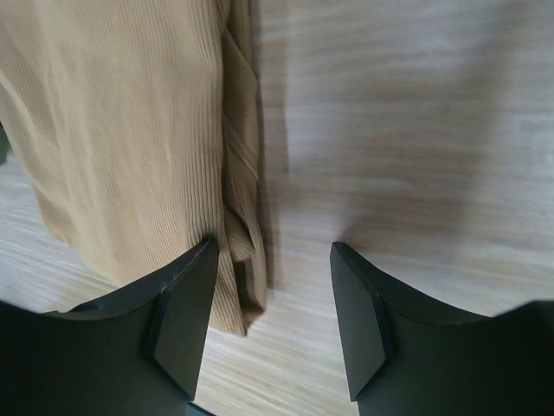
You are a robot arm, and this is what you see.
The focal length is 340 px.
What's the straight distance from point (x=200, y=104) over to point (x=364, y=224) (metres)? Answer: Around 0.080 metres
How far from the camera would you say point (x=200, y=104) is (metres)? Answer: Around 0.124 metres
What's the depth to point (x=395, y=25) (metres)? Answer: Around 0.103 metres
Tell me the distance between the camera and point (x=460, y=147). [metres] Answer: Around 0.110 metres
Give me the depth of point (x=353, y=102). [metres] Answer: Around 0.120 metres
